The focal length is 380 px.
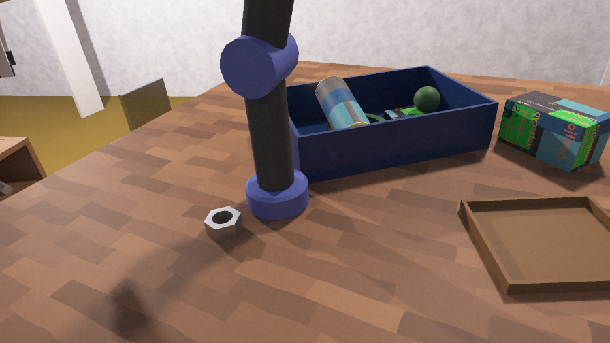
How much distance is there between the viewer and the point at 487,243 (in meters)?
0.40

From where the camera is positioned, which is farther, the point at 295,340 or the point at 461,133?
the point at 461,133

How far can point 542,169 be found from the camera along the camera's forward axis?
531 mm

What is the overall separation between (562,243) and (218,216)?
0.39 m

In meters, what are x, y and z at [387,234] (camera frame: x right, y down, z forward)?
(0.096, 0.073, 0.440)

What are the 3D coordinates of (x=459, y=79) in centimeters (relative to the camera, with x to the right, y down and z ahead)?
(34.5, -20.4, 84.9)

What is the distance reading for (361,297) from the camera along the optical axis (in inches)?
14.50

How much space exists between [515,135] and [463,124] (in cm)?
9.1

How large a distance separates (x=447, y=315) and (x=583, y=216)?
228 millimetres

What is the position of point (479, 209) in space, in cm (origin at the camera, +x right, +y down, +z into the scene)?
(21.2, 4.6, 46.3)

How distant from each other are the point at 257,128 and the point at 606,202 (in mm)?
431

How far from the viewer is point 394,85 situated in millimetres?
713

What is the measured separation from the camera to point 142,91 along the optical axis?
2.26 metres

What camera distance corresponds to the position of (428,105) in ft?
2.04

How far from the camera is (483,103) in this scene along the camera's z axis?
575mm

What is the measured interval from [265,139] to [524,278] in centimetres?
29.9

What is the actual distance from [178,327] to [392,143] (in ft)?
1.17

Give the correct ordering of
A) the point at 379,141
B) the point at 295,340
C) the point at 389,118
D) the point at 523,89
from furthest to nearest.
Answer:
the point at 523,89
the point at 389,118
the point at 379,141
the point at 295,340

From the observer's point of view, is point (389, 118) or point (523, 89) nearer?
point (389, 118)

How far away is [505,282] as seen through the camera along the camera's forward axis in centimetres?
36.0

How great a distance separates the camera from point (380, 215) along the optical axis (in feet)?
1.54

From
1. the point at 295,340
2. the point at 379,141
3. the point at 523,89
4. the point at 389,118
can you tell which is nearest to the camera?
the point at 295,340
